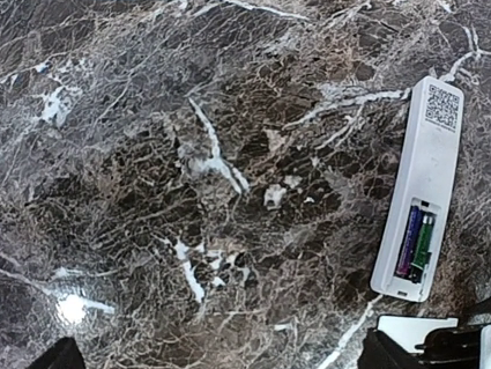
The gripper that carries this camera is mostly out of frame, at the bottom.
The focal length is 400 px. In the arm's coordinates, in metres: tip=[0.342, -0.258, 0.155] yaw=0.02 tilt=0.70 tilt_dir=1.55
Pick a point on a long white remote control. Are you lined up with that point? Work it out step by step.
Long white remote control: at (404, 268)
Spot straight below the gripper: (214, 303)
Offset right in the picture ≈ 0.115 m
Offset up in the picture ≈ 0.014 m
Picture right, in the arm's axes = (cos(yaw), sin(yaw)) = (cos(0.02), sin(0.02)) = (1.000, 0.020)
Picture up, in the arm's axes = (-sin(yaw), cos(yaw)) = (-0.020, 1.000)
Move = offset right × picture right + offset up × picture up = 0.115 × (1.000, 0.020) + 0.014 × (-0.020, 1.000) = (0.115, 0.016) m
Target = tip + move = (0.342, -0.258) + (0.115, 0.016) = (0.457, -0.242) m
Distance to move = √(0.115² + 0.016²) = 0.116 m
Lined up (within 0.02 m)? 0.116 ≥ 0.02, so no
